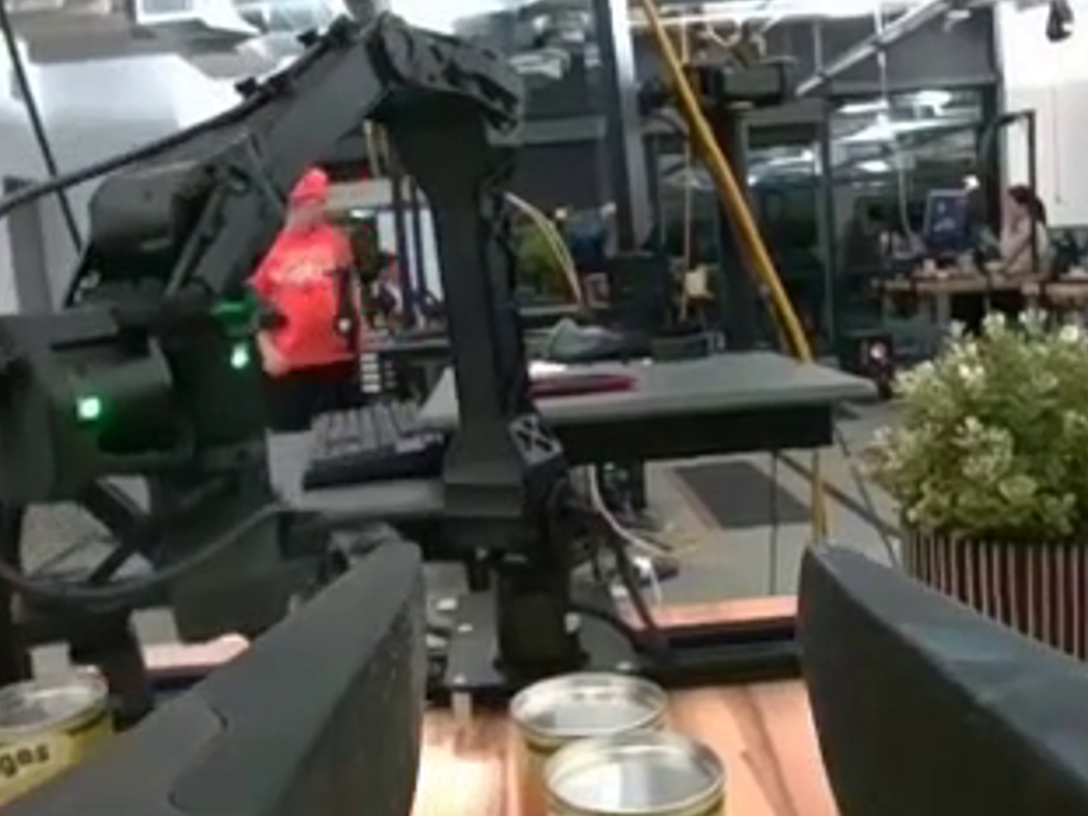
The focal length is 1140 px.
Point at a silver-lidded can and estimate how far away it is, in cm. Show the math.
Location: (634, 786)
Edges: (550, 815), (723, 792)
Size in pixels = sqrt((723 - 550)**2 + (815 - 792)**2) = 175 px
True size ~ 6.2 cm
Distance from the camera = focal length * true size / size in pixels = 1140 * 6.2 / 175 = 40.4 cm
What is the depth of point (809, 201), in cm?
509.3
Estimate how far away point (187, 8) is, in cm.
472.9
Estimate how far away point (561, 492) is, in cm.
75.2
